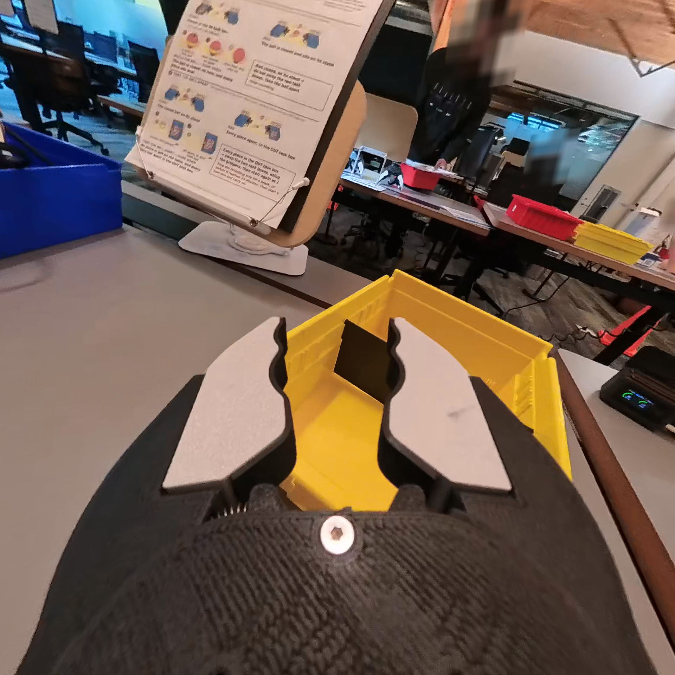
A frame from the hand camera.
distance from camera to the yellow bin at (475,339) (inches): 14.7
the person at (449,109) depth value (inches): 59.8
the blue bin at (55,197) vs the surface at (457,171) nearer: blue bin at (55,197)
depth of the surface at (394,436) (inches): 2.8
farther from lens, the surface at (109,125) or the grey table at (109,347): surface at (109,125)
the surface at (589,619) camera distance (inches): 1.7
